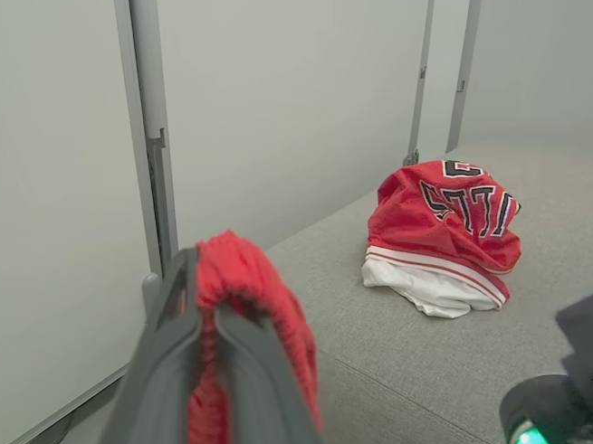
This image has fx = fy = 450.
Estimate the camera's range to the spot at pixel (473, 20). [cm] 135 centimetres
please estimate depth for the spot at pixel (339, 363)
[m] 0.47 metres
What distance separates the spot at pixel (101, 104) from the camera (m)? 0.63 metres
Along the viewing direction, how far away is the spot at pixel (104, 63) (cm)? 62 centimetres
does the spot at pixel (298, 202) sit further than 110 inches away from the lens no
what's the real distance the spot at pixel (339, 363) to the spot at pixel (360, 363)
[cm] 2 centimetres
